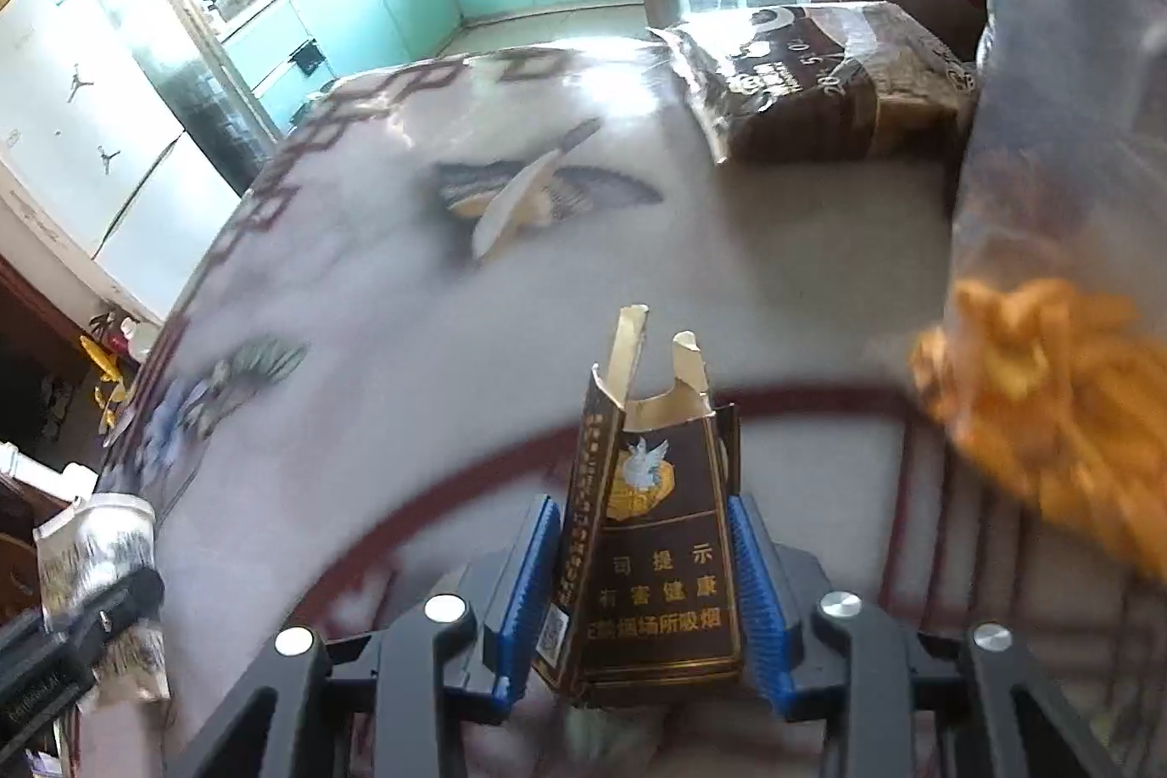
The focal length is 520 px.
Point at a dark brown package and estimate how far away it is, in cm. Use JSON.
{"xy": [826, 86], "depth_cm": 17.4}
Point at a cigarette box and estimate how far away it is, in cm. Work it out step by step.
Location: (648, 549)
Edge pixels: (567, 497), (729, 528)
Span in the image = √((729 - 567)² + (528 - 497)²) = 165 px
Physical span ≈ 3.5 cm
Distance from the camera = focal length × physical span / span in the image = 520 × 3.5 / 165 = 11.0 cm
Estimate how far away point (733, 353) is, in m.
0.166
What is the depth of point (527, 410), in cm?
16.8
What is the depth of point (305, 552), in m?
0.155
